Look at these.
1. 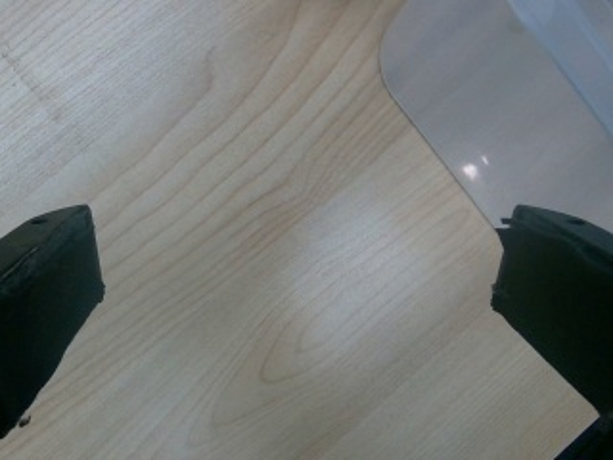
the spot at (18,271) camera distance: 64 mm.
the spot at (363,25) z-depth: 195 mm.
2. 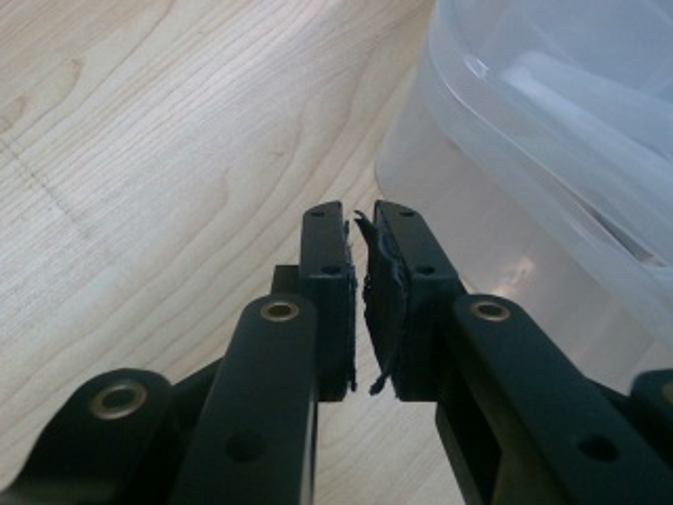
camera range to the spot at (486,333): 70 mm.
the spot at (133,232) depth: 219 mm.
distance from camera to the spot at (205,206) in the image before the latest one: 184 mm.
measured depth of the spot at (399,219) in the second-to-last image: 201 mm.
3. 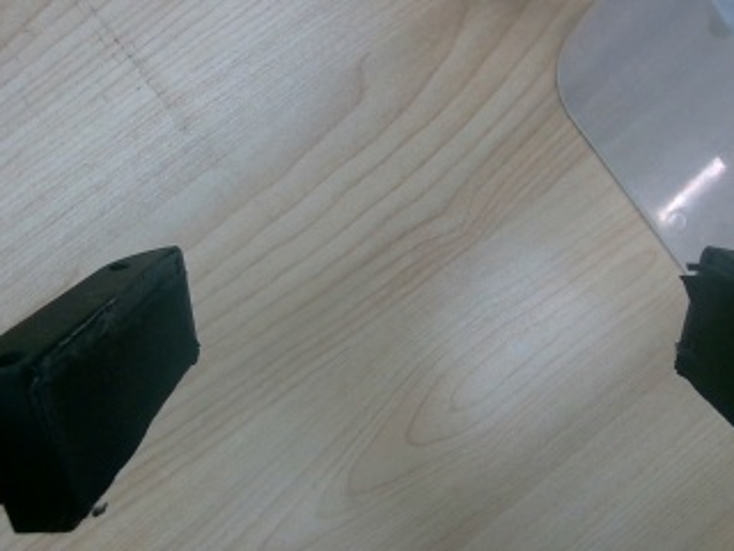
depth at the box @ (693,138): 195 mm.
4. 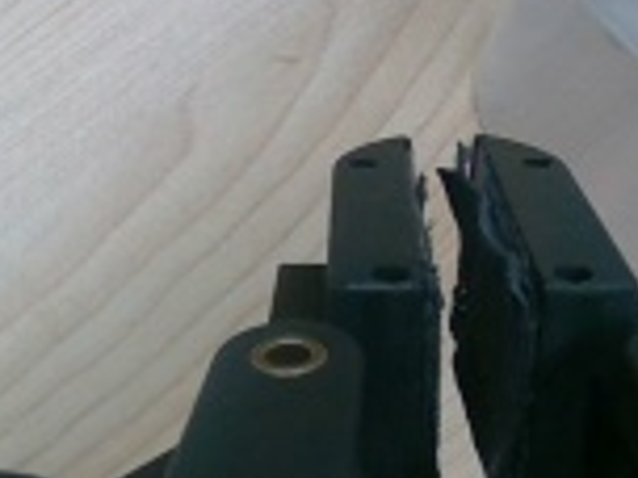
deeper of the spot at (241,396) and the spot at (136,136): The spot at (136,136).
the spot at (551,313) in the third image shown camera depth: 195 mm.
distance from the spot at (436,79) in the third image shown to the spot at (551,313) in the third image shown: 104 mm.
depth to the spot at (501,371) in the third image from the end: 62 mm.
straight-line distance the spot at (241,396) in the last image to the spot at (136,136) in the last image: 179 mm.
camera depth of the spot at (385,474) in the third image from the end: 214 mm.
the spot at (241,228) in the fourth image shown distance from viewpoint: 239 mm.
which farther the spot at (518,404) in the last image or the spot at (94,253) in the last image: The spot at (94,253) in the last image.
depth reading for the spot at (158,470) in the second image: 55 mm.
